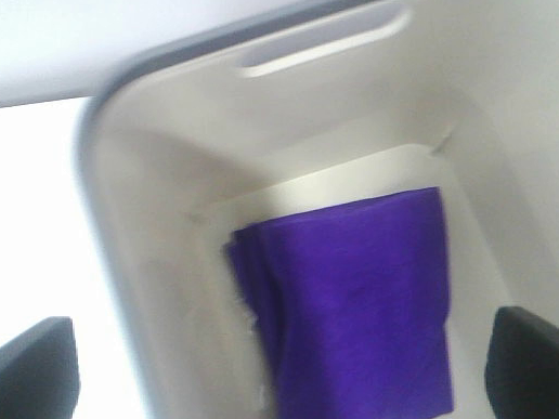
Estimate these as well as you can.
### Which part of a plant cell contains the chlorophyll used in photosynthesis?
Chlorophyll is found in the chloroplasts.

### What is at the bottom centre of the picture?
It is a folded piece of purple cloth.

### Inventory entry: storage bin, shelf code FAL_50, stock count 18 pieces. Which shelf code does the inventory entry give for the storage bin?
The shelf code is FAL_50.

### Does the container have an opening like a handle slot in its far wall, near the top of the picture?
Yes, there is an elongated slot in the far wall near the top.

### I'm aiming for the folded purple towel at [354, 316]: left or right from here? Reply in plain English.
The answer is right.

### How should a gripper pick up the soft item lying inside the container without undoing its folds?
It should pinch all the folded layers together and lift slowly and straight up.

